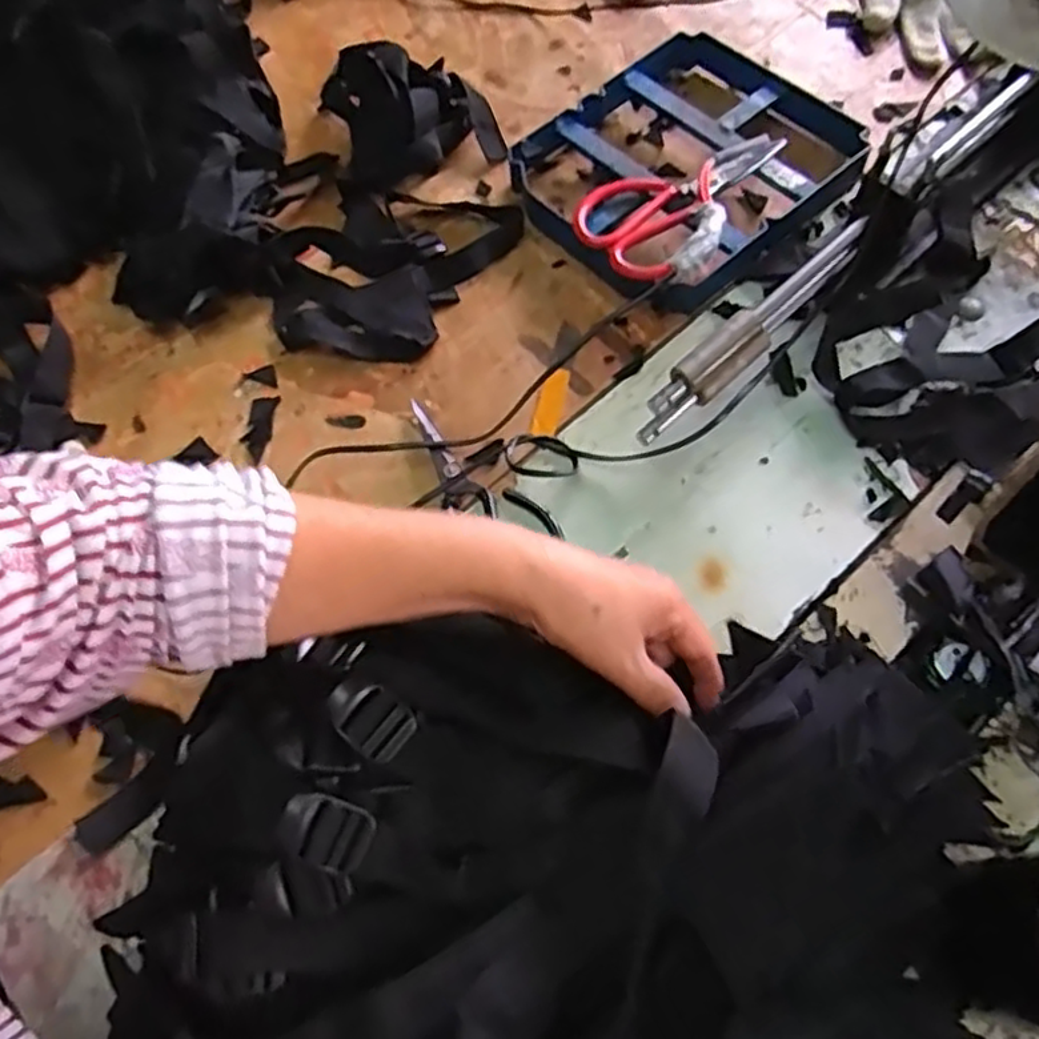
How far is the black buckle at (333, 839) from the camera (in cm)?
36.7
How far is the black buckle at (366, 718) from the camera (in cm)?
38.9
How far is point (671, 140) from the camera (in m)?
0.701
